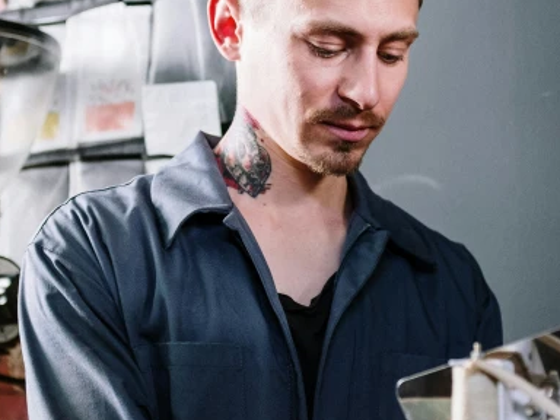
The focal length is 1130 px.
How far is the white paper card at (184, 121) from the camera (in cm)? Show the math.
Endpoints: (142, 117), (220, 117)
True span ~ 16.2 cm
Span in pixels = 220 - 142 = 78 px
Depth = focal length * true span / span in pixels = 1130 * 16.2 / 78 = 234.7 cm
